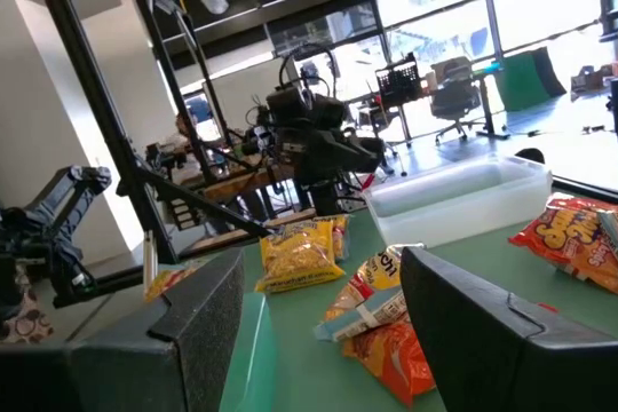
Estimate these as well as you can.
A grasp on the yellow Maruchan packet located at [296, 251] requires a jaw opening of about 11 cm.
The yellow Maruchan packet located at [296, 251] sits 54 cm from the camera.
